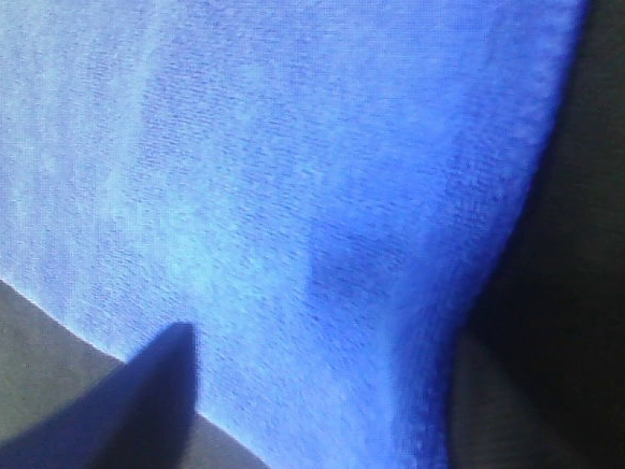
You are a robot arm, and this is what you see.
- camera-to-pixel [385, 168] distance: 11.7cm
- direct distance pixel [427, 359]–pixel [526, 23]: 7.1cm
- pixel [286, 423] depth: 14.8cm
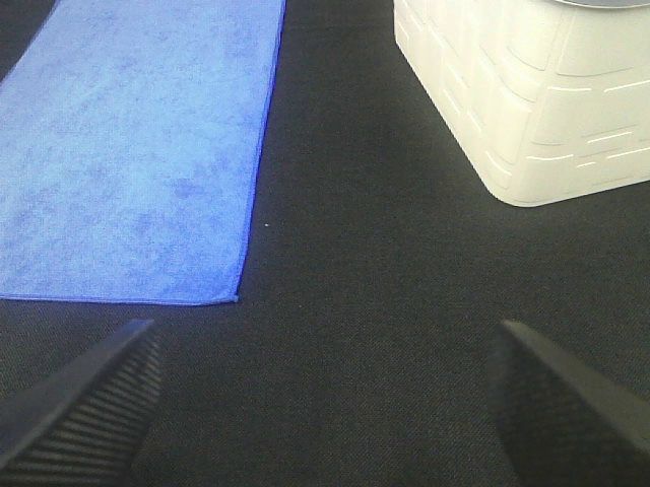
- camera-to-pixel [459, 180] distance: 45.1cm
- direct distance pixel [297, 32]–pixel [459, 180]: 29.2cm
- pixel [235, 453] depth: 32.4cm
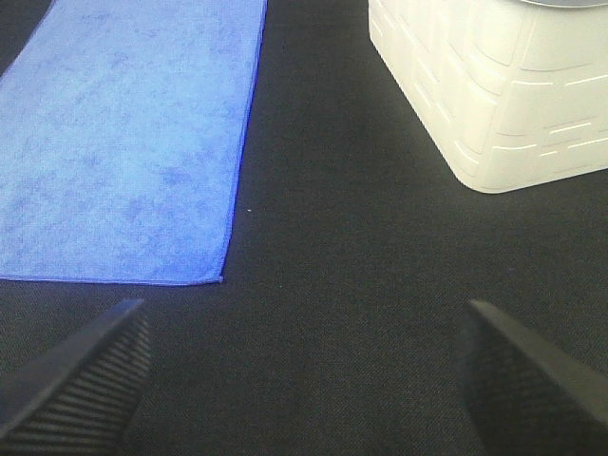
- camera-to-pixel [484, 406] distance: 10.7cm
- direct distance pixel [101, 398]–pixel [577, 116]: 35.6cm
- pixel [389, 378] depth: 33.2cm
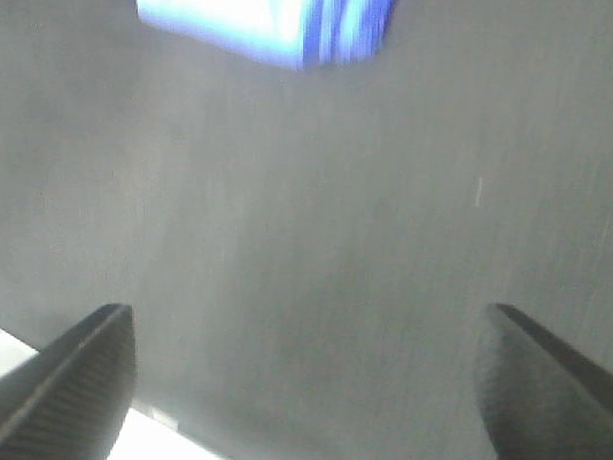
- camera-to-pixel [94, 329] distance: 10.3cm
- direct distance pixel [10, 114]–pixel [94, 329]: 46.3cm
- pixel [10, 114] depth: 49.4cm
